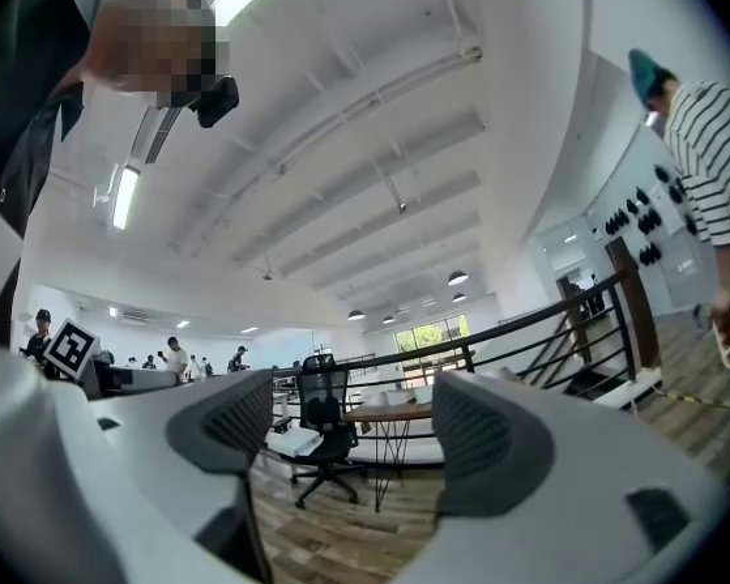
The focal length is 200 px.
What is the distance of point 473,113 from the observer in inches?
80.65

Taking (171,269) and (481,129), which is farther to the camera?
(171,269)

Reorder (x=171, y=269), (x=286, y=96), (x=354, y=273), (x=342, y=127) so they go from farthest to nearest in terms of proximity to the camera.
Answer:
(x=354, y=273), (x=171, y=269), (x=342, y=127), (x=286, y=96)

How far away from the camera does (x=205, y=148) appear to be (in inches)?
63.39

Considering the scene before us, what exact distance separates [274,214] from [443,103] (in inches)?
130.29

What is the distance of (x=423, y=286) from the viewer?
7.601m

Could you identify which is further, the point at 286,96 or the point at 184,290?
the point at 184,290

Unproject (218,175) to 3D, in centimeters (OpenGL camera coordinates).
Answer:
(-204.1, 161.5, -204.0)

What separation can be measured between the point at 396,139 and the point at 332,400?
133.88 inches

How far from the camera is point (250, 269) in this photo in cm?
480.9

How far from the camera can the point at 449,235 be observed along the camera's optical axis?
5084 mm

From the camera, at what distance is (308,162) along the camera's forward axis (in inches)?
96.96

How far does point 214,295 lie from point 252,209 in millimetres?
2461

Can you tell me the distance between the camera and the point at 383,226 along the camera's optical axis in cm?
433.5

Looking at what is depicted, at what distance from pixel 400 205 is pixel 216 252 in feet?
13.441

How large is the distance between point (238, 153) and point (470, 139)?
3.530 metres

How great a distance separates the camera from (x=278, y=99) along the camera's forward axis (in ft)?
4.706

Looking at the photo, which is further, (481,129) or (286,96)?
(481,129)

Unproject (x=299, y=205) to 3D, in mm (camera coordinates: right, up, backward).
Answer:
(-1195, 1589, -3284)

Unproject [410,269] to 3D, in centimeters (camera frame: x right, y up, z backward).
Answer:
(160.0, 76.2, -677.5)

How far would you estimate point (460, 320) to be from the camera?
22.004 feet

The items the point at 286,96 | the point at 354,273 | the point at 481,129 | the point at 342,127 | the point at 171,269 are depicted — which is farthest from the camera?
the point at 354,273

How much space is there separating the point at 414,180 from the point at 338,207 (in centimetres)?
153.3
